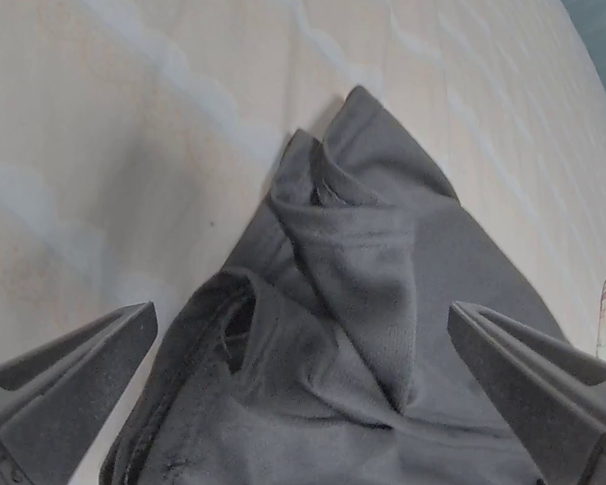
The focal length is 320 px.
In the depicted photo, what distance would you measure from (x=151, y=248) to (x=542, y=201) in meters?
0.376

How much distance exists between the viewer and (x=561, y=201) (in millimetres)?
342

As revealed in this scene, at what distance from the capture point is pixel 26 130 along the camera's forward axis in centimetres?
8.5

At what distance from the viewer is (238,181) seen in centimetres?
12.9

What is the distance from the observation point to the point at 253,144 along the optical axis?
0.132 m

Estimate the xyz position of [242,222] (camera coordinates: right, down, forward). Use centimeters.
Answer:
(-2.5, -0.8, 13.0)

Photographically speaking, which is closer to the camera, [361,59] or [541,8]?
[361,59]

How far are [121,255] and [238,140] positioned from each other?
0.215 ft

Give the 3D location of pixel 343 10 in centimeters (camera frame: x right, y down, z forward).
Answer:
(2.6, -14.4, 16.4)

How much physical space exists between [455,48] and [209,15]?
22.1 centimetres

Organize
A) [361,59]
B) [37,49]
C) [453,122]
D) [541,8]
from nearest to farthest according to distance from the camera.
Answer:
[37,49] → [361,59] → [453,122] → [541,8]

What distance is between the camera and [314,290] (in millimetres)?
137

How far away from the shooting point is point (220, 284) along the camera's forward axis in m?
0.122

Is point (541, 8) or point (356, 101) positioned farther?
point (541, 8)

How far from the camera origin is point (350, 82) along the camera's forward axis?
16.2 centimetres

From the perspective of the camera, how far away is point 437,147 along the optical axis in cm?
19.9

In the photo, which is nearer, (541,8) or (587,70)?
(541,8)

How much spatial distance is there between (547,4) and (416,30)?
76.2 cm

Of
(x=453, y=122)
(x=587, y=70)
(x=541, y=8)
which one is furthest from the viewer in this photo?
(x=587, y=70)

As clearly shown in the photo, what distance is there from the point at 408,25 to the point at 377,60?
6.3cm

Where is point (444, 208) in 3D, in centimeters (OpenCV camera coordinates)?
(8.2, -1.7, 17.6)

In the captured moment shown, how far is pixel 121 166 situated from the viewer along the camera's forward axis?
10.5 cm

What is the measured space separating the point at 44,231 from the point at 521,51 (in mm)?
520
